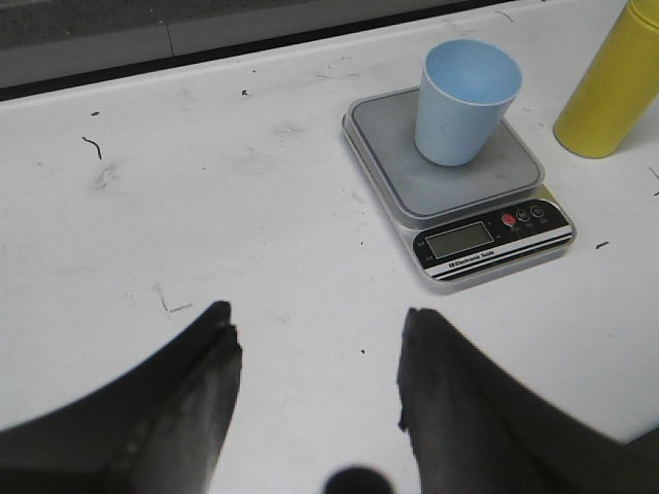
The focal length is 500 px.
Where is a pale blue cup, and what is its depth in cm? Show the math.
Pixel: (470, 81)
Edges: (453, 165), (479, 42)
Apparent size = sqrt((479 - 453)^2 + (165 - 42)^2) = 126 px
Real size ≈ 9.9 cm
Depth = focal length * real size / apparent size = 500 * 9.9 / 126 = 39.3 cm
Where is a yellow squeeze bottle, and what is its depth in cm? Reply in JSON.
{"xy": [619, 86], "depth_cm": 44.5}
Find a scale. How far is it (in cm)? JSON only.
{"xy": [481, 220], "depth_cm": 42.9}
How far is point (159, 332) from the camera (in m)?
0.379
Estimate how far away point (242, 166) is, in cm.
47.6
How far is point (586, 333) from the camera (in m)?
0.401
